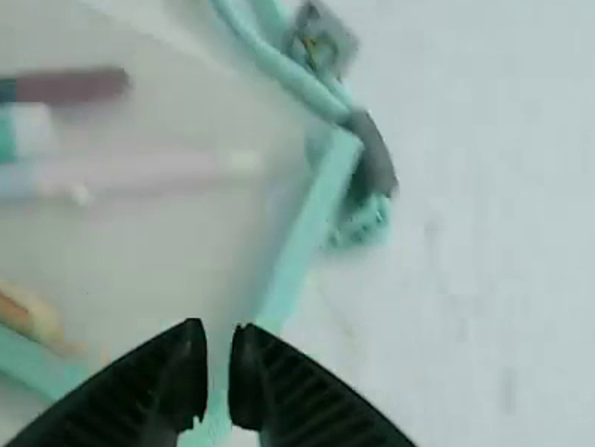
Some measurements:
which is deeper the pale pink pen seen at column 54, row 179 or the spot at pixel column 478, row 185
The spot at pixel column 478, row 185 sits farther back.
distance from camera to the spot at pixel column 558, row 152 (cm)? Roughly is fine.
Maybe 30cm.
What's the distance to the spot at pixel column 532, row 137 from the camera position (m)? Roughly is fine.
Roughly 0.30m from the viewpoint.
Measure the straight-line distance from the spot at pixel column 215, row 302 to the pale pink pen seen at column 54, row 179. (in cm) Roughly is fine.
7cm
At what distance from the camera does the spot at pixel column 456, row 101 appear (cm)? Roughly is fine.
It's roughly 29cm from the lens.
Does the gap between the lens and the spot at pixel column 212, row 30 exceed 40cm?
no
